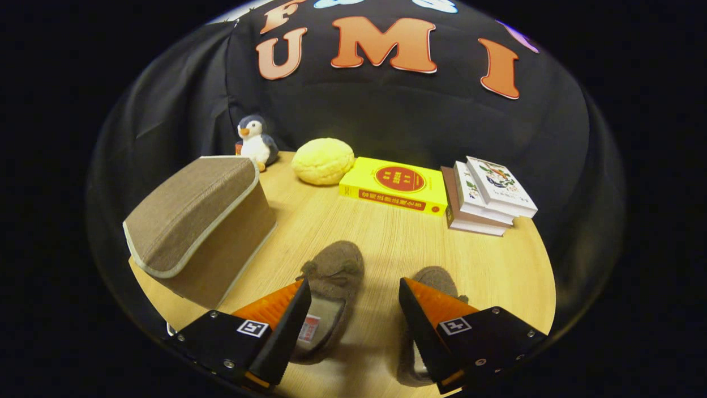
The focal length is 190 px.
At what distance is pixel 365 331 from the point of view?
0.21 meters

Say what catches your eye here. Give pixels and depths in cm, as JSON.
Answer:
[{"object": "yellow book", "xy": [396, 186], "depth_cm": 45.4}, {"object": "yellow round cushion", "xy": [323, 160], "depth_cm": 46.5}, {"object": "plush penguin", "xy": [255, 141], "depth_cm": 53.7}, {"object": "wooden table", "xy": [396, 245], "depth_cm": 34.4}, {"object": "brown fabric storage box", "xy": [200, 225], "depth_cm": 19.0}]

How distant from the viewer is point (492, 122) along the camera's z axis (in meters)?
0.44

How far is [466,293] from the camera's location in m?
0.24

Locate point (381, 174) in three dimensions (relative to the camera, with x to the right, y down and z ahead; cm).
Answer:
(7.8, -7.8, 50.4)

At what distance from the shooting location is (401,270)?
297 mm

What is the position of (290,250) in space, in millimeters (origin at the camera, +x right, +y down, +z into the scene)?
(-127, 117, 341)

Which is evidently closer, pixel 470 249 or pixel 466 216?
pixel 470 249

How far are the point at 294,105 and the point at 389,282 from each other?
2.639 feet

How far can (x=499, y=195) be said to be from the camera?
0.33 m

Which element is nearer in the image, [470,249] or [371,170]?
[470,249]

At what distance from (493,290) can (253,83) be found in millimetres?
1217

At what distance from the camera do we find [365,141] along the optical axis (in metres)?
0.68

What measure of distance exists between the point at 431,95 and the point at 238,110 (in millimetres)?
940

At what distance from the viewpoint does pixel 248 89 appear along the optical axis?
2.222 ft

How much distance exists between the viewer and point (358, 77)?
51.3 cm

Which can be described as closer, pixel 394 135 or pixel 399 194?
pixel 399 194

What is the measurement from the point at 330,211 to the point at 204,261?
30.3 centimetres
